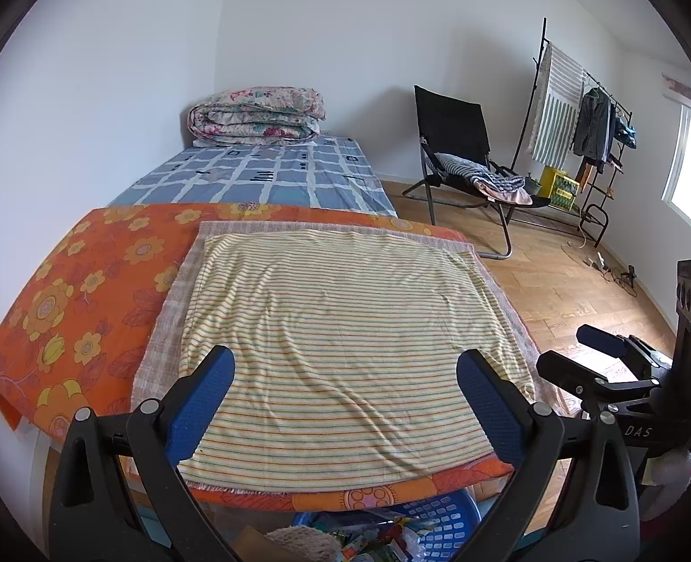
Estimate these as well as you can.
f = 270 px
How far is point column 343, row 267 beyond point column 201, row 453 as seen from the camera in centimetres?
28.1
does point column 401, row 55 sit closer to the lens than point column 158, row 109 does
True or false?
false
Need depth of point column 316, row 255 from the camera. [centimetres]
51.8
Point column 202, row 446 and point column 279, row 392: how much farther off is the second one in centimetres?
7.2
